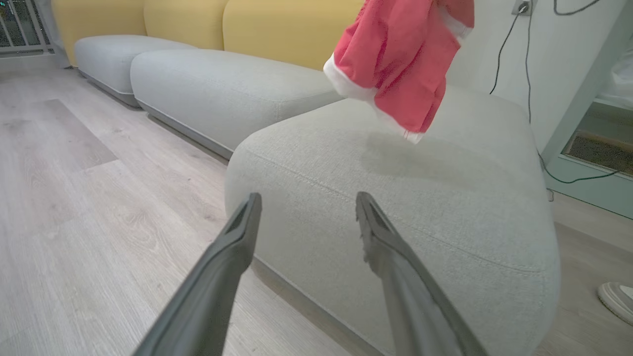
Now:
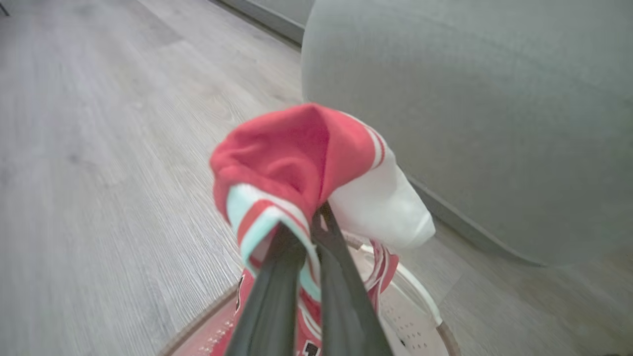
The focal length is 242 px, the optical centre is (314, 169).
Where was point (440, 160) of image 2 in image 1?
[347, 299]
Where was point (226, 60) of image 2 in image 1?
[159, 180]
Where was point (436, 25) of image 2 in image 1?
[324, 187]
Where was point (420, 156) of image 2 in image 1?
[330, 294]
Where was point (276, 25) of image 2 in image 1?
[213, 148]
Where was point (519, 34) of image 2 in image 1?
[385, 195]
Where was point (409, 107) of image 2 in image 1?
[314, 251]
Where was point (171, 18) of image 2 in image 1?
[109, 135]
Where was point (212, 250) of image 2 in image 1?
out of view
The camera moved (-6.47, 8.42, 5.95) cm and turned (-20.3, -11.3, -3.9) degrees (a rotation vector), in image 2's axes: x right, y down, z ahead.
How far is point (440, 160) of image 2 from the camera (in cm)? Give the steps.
Same point in image 1: (347, 299)
Lens distortion: small
With the camera's turn undone = (347, 299) rotated by (20.3, 11.3, 3.9) degrees = (386, 209)
Shift in x = 386 - 440 = -54 px
Pixels from centre = 386 - 314 = 72 px
Depth = (focal length * move right - pixels from centre * move ahead) / shift = (242 * (-6.47) - 72 * 5.95) / (-54) = (-1565.74 - 428.4) / (-54) = -1994.14 / (-54) = 36.9 cm
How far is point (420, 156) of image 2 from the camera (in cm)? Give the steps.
Same point in image 1: (330, 294)
Lens distortion: small
With the camera's turn undone = (330, 294) rotated by (20.3, 11.3, 3.9) degrees = (370, 203)
Shift in x = 370 - 420 = -50 px
Pixels from centre = 370 - 314 = 56 px
Depth = (focal length * move right - pixels from centre * move ahead) / shift = (242 * (-6.47) - 56 * 5.95) / (-50) = (-1565.74 - 333.2) / (-50) = -1898.94 / (-50) = 38.0 cm
